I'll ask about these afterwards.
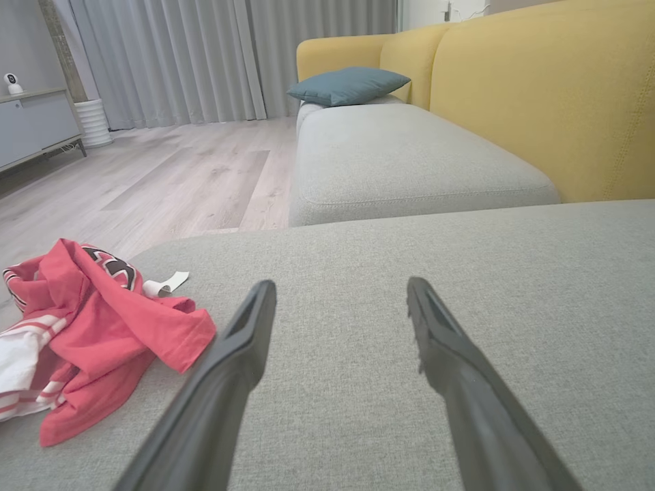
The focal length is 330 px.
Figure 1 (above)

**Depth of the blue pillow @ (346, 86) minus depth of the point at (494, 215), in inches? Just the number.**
45.7

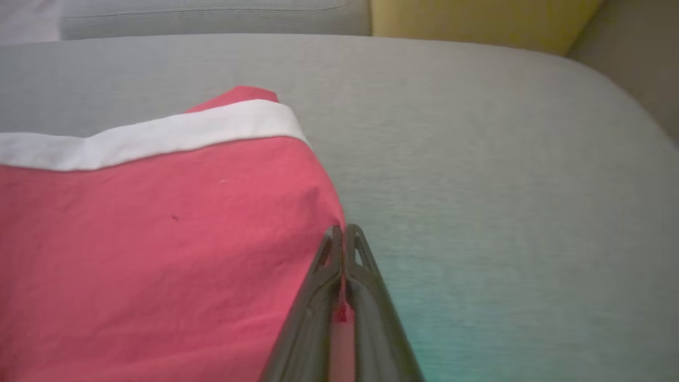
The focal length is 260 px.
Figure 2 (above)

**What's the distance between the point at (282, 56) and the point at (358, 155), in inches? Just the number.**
6.3

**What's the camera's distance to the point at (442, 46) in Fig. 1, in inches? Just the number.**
55.3

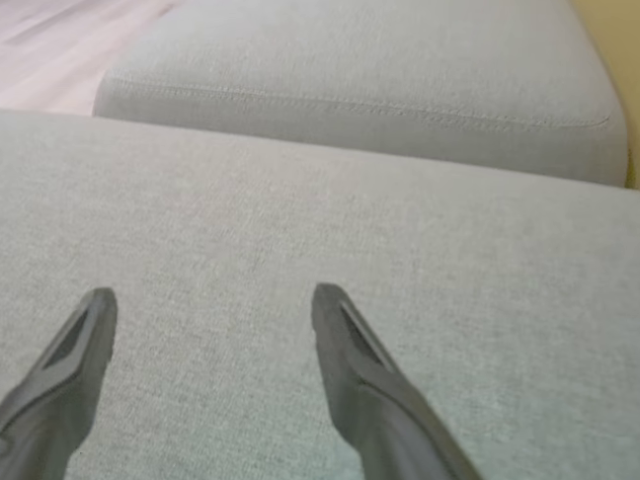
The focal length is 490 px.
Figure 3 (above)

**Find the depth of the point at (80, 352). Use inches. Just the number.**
3.1

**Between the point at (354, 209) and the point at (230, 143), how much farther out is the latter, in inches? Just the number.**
2.8

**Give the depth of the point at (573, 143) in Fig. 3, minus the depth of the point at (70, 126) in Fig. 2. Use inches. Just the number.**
11.5

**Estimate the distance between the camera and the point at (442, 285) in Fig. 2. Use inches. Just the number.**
5.8

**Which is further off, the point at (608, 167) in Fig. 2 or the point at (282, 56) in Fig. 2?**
point at (282, 56) in Fig. 2

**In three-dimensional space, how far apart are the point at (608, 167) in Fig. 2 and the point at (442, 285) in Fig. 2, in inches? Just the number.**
7.5

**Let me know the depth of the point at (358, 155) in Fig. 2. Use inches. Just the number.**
7.5

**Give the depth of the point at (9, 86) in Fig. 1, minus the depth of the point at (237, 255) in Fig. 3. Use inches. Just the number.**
82.7

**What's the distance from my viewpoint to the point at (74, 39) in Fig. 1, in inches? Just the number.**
123.9

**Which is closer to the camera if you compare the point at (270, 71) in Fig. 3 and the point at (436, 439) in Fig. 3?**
point at (436, 439) in Fig. 3

